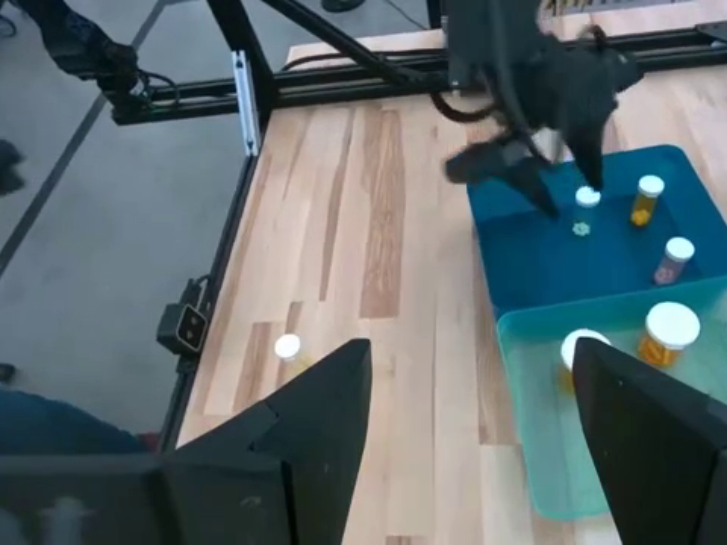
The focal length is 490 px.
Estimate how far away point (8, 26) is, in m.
3.205
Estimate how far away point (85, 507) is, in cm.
3.6
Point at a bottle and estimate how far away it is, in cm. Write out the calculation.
Location: (652, 183)
Edge pixels: (634, 225), (655, 176)
Size in the image = √((655 - 634)² + (225 - 176)²) = 53 px
Real size ≈ 6.5 cm
Distance = focal length · real size / size in the image = 490 · 6.5 / 53 = 60.1 cm
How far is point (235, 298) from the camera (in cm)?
61.4
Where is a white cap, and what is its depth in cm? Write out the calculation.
Location: (671, 318)
Edge pixels: (647, 325), (700, 325)
Size in the image = 700 - 647 = 53 px
Real size ≈ 4.6 cm
Distance = focal length · real size / size in the image = 490 · 4.6 / 53 = 42.5 cm
